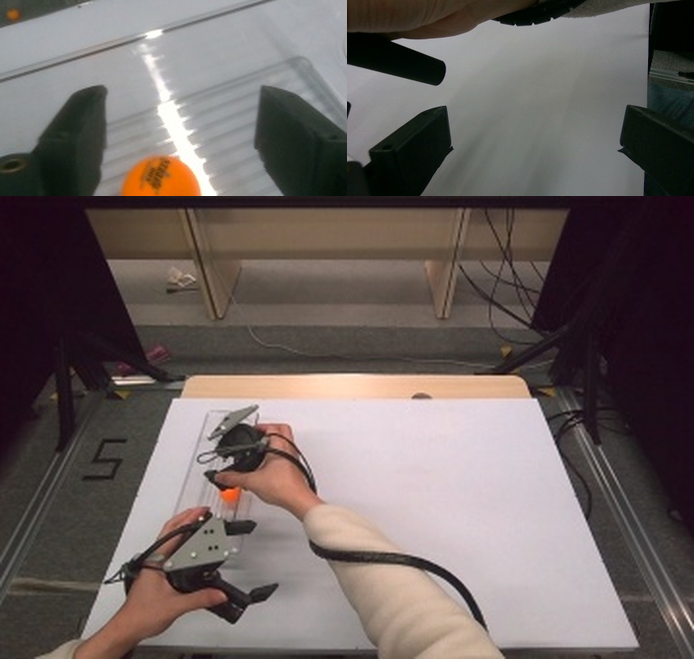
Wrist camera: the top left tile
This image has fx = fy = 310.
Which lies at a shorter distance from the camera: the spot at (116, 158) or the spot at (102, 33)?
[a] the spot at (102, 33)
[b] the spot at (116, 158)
b
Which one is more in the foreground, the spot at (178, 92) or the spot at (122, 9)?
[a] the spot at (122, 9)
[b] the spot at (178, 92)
b
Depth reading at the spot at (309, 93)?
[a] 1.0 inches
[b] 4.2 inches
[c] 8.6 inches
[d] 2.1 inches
c
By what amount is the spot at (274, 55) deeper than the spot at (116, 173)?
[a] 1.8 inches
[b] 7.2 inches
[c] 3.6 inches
a
